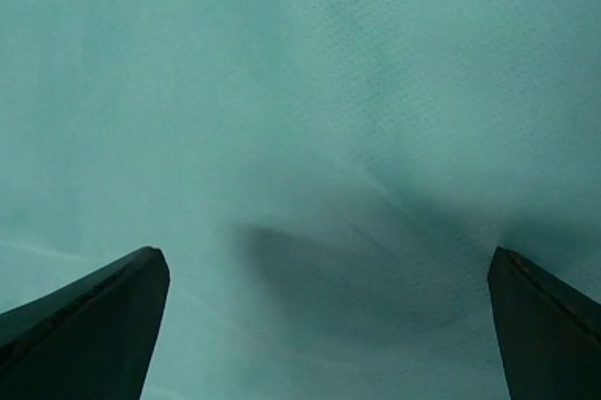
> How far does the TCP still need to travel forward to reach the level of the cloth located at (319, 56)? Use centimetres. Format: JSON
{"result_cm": 3.9}
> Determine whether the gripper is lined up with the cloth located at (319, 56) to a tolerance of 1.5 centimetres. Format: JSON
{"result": false}
